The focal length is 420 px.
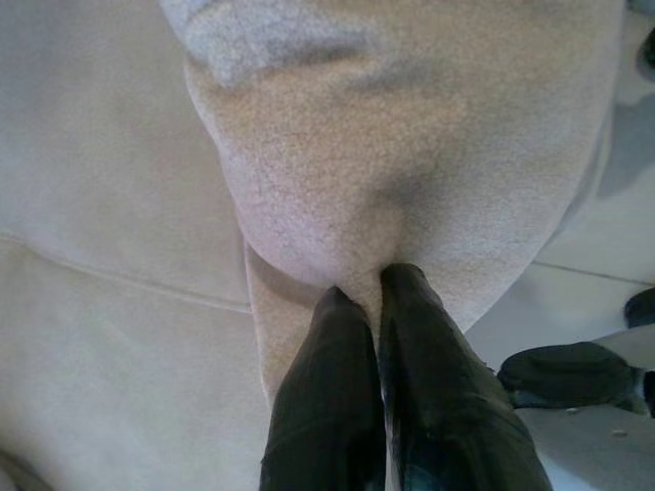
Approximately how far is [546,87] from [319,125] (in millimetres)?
45

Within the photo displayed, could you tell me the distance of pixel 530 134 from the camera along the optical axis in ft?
0.28

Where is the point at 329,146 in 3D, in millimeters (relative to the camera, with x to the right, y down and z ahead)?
(0, -17, 72)

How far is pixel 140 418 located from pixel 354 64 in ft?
1.10

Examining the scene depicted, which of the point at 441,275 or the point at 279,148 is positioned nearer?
the point at 279,148

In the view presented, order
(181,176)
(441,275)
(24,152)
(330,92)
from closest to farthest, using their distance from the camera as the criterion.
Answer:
(330,92) → (441,275) → (181,176) → (24,152)

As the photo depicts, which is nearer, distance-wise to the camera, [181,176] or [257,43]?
[257,43]

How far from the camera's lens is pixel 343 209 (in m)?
0.07

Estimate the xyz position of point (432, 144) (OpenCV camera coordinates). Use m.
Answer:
(0.018, -0.018, 0.075)

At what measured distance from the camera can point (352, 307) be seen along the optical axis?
75mm

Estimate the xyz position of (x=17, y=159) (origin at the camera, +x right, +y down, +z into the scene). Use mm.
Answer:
(-243, -67, 322)

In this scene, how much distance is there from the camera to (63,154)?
0.30 metres

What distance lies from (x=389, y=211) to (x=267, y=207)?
0.077 feet

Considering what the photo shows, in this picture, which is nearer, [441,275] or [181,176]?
[441,275]

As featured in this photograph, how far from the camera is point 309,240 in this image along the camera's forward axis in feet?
0.26

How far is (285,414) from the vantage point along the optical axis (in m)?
0.06

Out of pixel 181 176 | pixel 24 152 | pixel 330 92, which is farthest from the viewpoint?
pixel 24 152

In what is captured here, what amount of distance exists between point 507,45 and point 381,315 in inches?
2.13

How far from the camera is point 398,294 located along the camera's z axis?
0.07m

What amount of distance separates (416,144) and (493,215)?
3.2 cm

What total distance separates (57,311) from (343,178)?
0.35m

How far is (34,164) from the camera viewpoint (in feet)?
1.03

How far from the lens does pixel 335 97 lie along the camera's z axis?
71 millimetres
